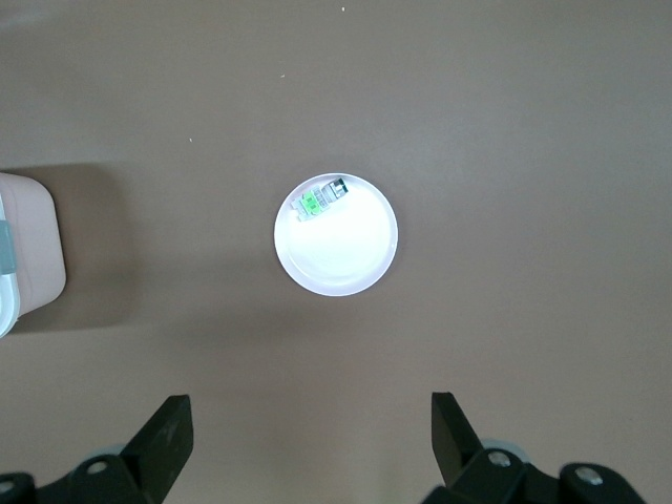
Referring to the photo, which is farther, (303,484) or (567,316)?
(303,484)

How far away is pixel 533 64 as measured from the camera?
0.589 meters

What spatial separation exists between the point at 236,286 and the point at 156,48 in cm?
37.2

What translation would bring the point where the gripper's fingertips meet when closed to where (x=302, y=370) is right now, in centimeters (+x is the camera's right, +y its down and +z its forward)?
(-4.6, 12.8, 49.1)

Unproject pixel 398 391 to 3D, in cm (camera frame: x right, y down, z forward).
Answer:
(9.8, 22.3, 65.7)

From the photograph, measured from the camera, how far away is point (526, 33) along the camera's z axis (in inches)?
22.99

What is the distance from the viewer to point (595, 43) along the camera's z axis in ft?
1.917

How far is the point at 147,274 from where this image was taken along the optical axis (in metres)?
0.638

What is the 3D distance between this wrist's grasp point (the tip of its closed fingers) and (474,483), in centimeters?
8.1

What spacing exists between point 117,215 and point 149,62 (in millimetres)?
235

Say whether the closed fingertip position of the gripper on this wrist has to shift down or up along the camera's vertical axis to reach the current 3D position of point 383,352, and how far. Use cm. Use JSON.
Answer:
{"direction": "down", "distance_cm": 9.8}

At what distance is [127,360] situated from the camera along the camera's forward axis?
65.7 cm

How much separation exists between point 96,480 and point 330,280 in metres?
0.533

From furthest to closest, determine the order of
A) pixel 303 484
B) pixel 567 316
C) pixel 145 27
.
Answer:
1. pixel 303 484
2. pixel 567 316
3. pixel 145 27

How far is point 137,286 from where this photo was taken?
64.1 cm

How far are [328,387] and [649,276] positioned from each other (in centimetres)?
53.5

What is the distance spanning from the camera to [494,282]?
632 millimetres

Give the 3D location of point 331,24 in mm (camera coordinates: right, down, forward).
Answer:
(-10, -333, 586)

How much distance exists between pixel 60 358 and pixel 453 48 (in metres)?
0.783

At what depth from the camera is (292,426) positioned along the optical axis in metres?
0.668

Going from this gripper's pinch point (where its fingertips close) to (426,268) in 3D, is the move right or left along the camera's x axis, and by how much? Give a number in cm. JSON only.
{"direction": "right", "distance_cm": 14.8}

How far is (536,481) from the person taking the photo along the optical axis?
101mm

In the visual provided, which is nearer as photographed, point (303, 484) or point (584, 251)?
point (584, 251)

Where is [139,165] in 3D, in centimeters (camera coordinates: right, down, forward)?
(-30.4, -13.5, 61.6)

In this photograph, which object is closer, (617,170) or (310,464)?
(617,170)

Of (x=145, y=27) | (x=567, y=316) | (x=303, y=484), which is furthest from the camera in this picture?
(x=303, y=484)

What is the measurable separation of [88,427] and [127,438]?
67 mm
